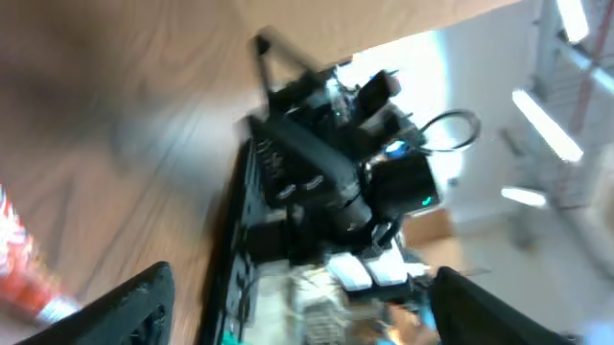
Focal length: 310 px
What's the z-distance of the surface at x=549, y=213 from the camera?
9.5 ft
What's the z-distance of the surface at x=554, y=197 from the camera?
9.5 ft
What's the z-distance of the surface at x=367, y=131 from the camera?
0.8 ft
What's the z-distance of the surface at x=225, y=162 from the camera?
1.7 ft
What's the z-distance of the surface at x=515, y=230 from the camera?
9.9 ft
